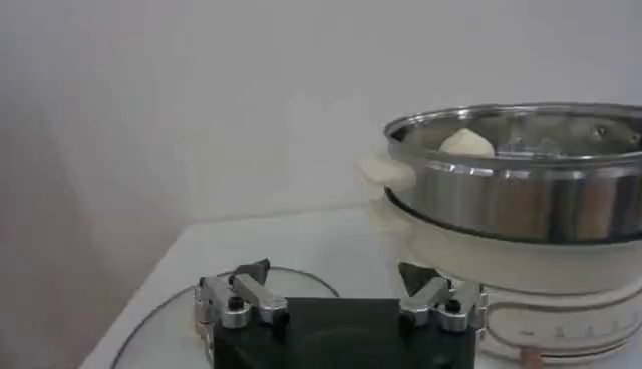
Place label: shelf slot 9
Q1. From the spot at (518, 49), how far is the steamer seen at (522, 192)? No need to be exact.
A1. 0.49 m

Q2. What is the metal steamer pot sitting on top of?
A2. a cream-coloured base

Q3. How much farther away does the spot at (250, 106) sit than the spot at (468, 131)? No need to be exact.
A3. 0.20 m

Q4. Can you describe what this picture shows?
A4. A robot gripper is over a white table, near a clear round lid and an electric pot with a metal steamer that has a pale, pointed item inside.

Q5. What's nearer the camera in this picture, the steamer seen at (522, 192) or the spot at (142, 315)?
A5. the steamer seen at (522, 192)

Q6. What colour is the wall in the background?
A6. white

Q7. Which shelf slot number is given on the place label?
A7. slot 9

Q8. Find the depth of the spot at (604, 72). No need to be exact.
A8. 0.63 m

